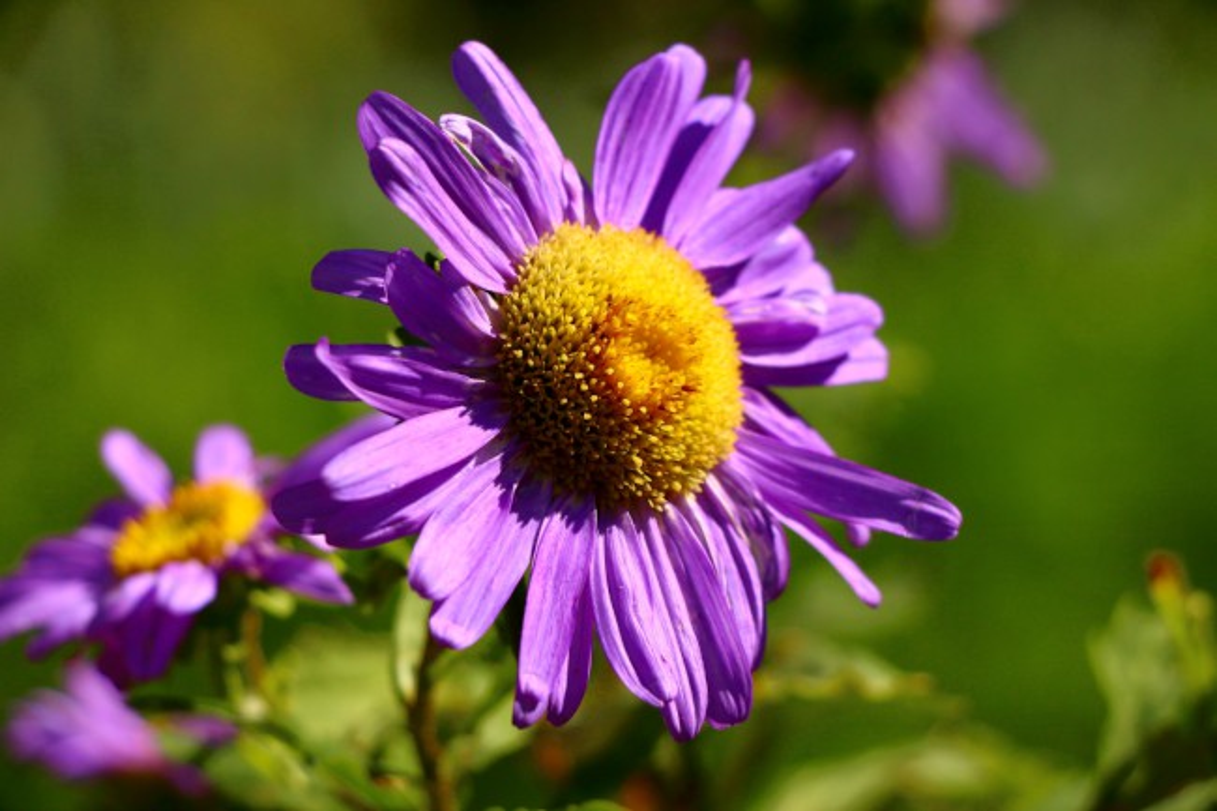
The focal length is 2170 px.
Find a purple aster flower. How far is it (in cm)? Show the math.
Location: (600, 386)
Endpoints: (487, 49), (695, 729)
Apparent span = √((695 − 487)² + (729 − 49)²) = 711 px
Real span ≈ 4.1 cm
Depth = focal length × real span / apparent span = 2170 × 4.1 / 711 = 12.5 cm
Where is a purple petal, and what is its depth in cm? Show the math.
Location: (553, 605)
Endpoints: (527, 725), (573, 504)
Apparent span = √((573 − 527)² + (725 − 504)²) = 226 px
Real span ≈ 1.2 cm
Depth = focal length × real span / apparent span = 2170 × 1.2 / 226 = 11.5 cm
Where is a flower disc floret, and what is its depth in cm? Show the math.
Location: (618, 366)
Endpoints: (566, 227), (667, 501)
Apparent span = √((667 − 566)² + (501 − 227)²) = 292 px
Real span ≈ 1.7 cm
Depth = focal length × real span / apparent span = 2170 × 1.7 / 292 = 12.6 cm
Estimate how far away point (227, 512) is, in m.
0.141
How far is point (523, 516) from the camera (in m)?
0.121
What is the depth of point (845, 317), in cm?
13.3
